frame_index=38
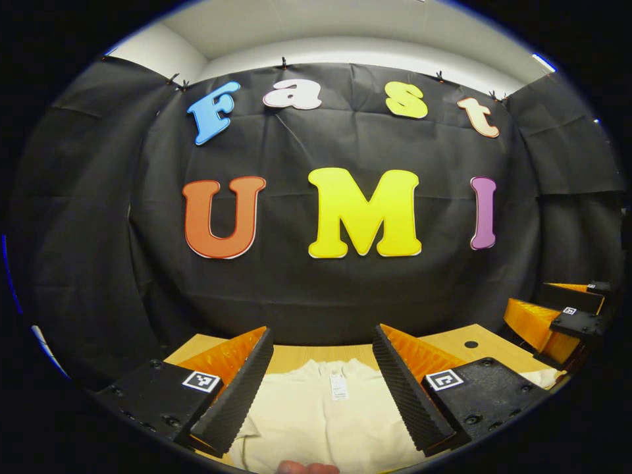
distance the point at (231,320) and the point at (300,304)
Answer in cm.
26.1 cm
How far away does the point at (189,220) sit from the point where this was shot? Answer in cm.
63.3 cm
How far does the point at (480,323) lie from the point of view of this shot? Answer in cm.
59.9 cm
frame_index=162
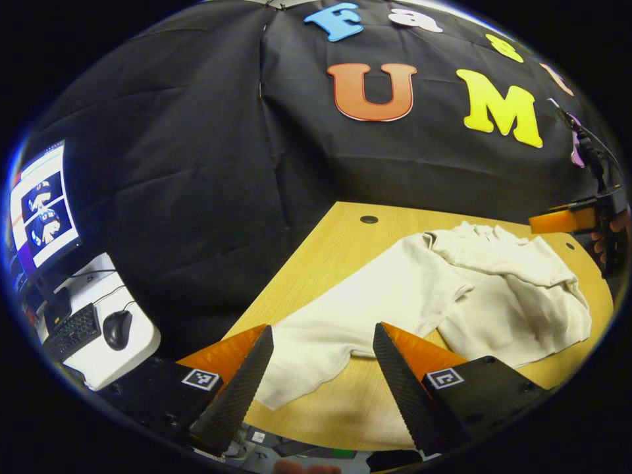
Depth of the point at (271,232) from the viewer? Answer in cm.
82.9 cm
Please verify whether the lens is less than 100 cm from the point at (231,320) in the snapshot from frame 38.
yes
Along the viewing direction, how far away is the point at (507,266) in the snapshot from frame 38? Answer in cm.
59.1 cm
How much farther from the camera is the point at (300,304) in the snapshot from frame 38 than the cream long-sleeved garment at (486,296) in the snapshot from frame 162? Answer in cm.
37.0 cm
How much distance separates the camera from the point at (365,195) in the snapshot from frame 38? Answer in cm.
60.5 cm
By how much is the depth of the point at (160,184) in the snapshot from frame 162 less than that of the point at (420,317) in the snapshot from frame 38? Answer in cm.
10.1 cm
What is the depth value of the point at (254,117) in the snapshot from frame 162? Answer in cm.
62.5 cm
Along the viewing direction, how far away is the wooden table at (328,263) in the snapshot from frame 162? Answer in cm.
41.9 cm
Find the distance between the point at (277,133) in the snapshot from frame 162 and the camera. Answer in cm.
69.2 cm
